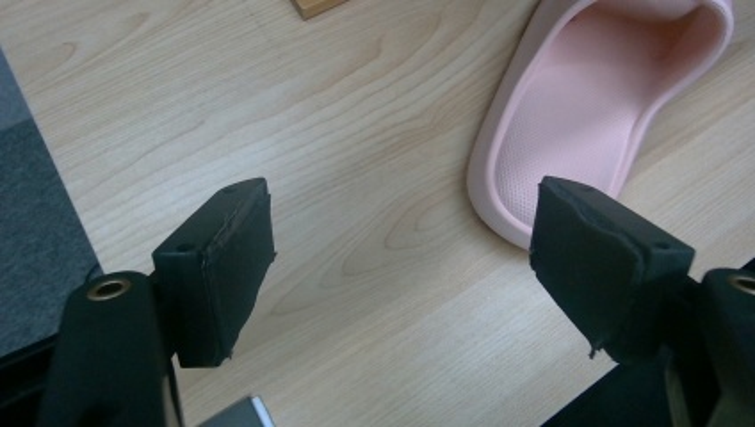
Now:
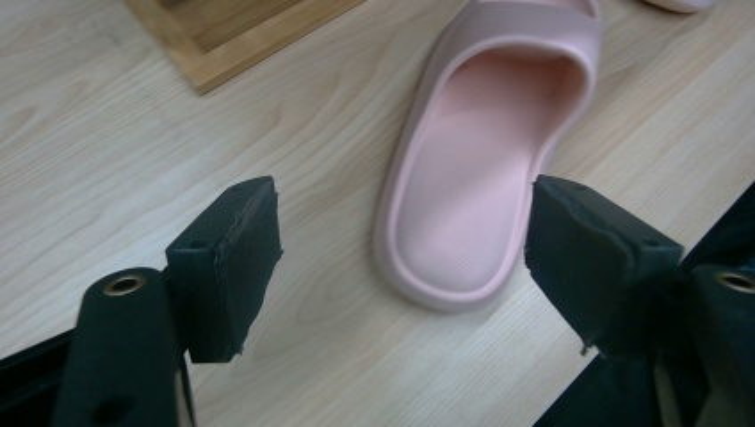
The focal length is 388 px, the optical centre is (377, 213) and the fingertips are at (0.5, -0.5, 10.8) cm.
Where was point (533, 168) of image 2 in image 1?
[638, 125]
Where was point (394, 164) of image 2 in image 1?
[493, 109]
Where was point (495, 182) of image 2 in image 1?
[596, 136]
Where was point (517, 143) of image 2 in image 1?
[622, 100]
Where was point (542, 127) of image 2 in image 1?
[651, 86]
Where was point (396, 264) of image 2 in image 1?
[491, 202]
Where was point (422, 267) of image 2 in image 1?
[519, 205]
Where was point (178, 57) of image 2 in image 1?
out of view
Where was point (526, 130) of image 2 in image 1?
[632, 89]
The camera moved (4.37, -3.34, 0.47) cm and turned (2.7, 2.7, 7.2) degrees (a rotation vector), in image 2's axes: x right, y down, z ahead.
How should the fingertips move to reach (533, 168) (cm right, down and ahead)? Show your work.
Same point in image 1: (638, 125)
Lens distortion: small
Without the rotation = (638, 125) rotated by (-2.7, -2.7, -7.2) degrees = (598, 117)
Disparity in x = 598 - 533 = 65 px
Pixels from centre = 598 - 377 = 221 px
Depth = (focal length * move right - pixels from centre * move ahead) / disparity = (388 * 4.37 - 221 * 0.47) / 65 = (1695.56 - 103.87) / 65 = 1591.69 / 65 = 24.5 cm
Right of the camera = (x - centre x) * depth / focal length = (533 - 377) * 24.5 / 388 = 9.9 cm
Down from the camera = (y - centre y) * depth / focal length = (168 - 213) * 24.5 / 388 = -2.8 cm
Offset = (right, down, depth) - fingertips = (9.9, -2.8, 24.5) - (0.5, -0.5, 10.8) = (9.4, -2.3, 13.7) cm
If I closed now, would that point be between the fingertips? no
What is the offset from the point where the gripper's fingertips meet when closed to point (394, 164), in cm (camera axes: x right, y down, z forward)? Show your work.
Same point in image 1: (493, 109)
Lens distortion: small
Without the rotation = (493, 109) rotated by (-2.7, -2.7, -7.2) degrees = (460, 117)
Disparity in x = 460 - 394 = 66 px
Pixels from centre = 460 - 377 = 83 px
Depth = (focal length * move right - pixels from centre * move ahead) / disparity = (388 * 4.37 - 83 * 0.47) / 66 = (1695.56 - 39.01) / 66 = 1656.55 / 66 = 25.1 cm
Right of the camera = (x - centre x) * depth / focal length = (394 - 377) * 25.1 / 388 = 1.1 cm
Down from the camera = (y - centre y) * depth / focal length = (164 - 213) * 25.1 / 388 = -3.2 cm
Offset = (right, down, depth) - fingertips = (1.1, -3.2, 25.1) - (0.5, -0.5, 10.8) = (0.6, -2.7, 14.3) cm
If I closed now, would that point be between the fingertips? no
